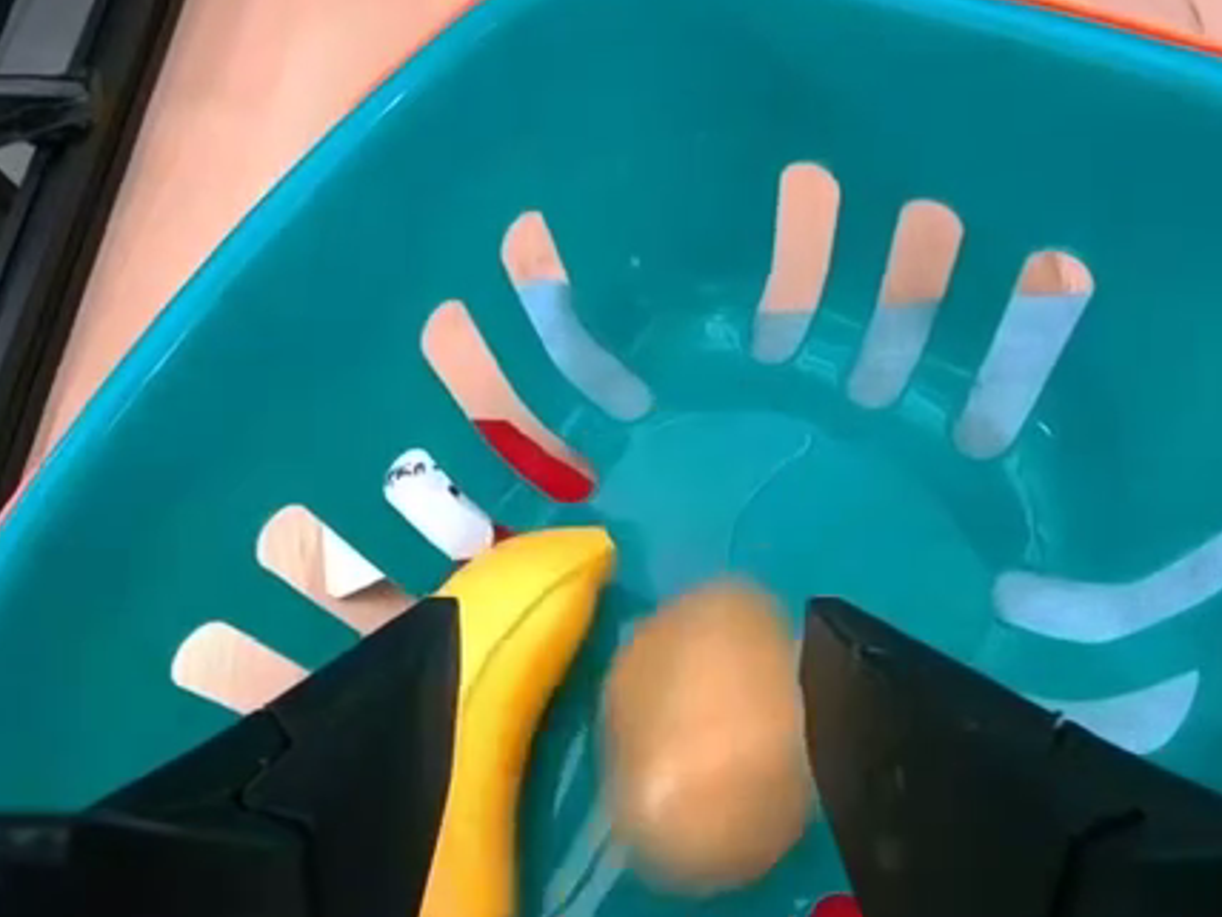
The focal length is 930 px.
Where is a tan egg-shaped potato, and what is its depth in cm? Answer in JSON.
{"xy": [703, 698], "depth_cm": 18.3}
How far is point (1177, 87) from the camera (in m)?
0.14
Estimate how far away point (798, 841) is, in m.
0.18
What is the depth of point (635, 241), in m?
0.20
